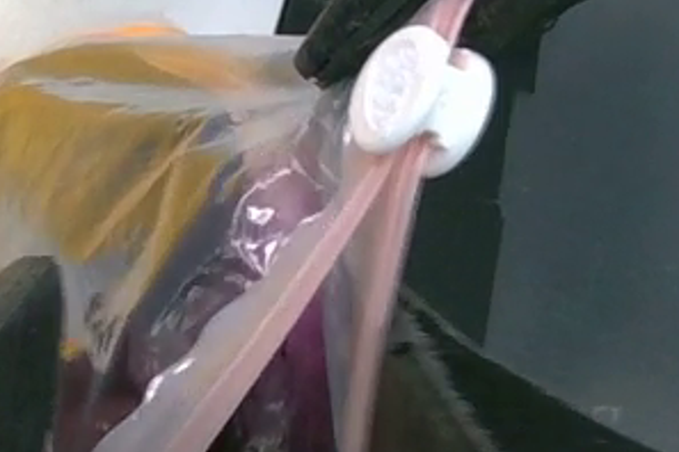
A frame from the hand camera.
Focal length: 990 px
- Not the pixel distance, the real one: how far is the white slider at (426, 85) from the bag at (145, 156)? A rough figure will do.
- I'd say 0.07 meters.
